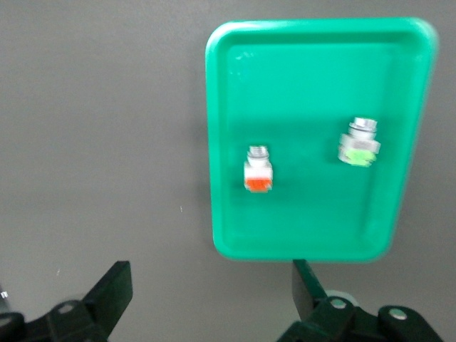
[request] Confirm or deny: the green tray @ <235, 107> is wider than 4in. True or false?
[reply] true
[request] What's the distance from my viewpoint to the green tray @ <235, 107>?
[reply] Roughly 369mm.
